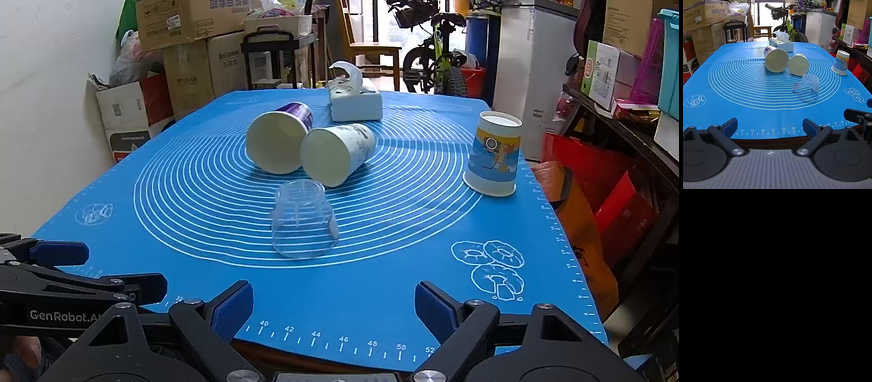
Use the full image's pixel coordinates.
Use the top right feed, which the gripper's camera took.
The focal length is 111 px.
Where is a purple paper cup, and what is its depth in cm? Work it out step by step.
Pixel: (776, 59)
Endpoints: (771, 72), (779, 48)
Apparent size = √((779 − 771)² + (72 − 48)²) = 25 px
Physical size ≈ 7.8 cm
Distance from the camera = focal length × physical size ÷ apparent size = 111 × 7.8 ÷ 25 = 34.6 cm
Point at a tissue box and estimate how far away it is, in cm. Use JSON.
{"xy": [781, 43], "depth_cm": 48.9}
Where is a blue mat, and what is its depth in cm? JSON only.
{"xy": [741, 92], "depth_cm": 28.3}
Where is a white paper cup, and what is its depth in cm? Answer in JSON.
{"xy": [799, 66], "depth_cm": 33.3}
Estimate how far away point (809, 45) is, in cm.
67.1
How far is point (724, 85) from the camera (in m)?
0.31
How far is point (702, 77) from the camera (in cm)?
34.9
